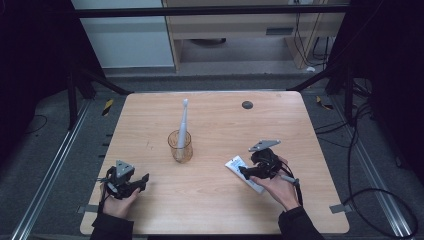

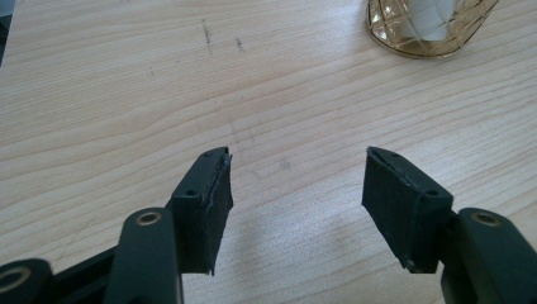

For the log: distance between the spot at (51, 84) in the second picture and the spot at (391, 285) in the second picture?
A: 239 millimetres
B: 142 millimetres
A
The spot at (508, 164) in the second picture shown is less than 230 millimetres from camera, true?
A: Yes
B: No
A
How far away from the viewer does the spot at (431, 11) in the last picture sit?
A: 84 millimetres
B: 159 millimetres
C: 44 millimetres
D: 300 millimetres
B
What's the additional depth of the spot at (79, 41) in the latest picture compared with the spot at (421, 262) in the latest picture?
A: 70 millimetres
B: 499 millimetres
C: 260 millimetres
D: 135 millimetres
D
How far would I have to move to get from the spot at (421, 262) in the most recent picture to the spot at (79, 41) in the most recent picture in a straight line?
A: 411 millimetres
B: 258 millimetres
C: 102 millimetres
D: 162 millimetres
B
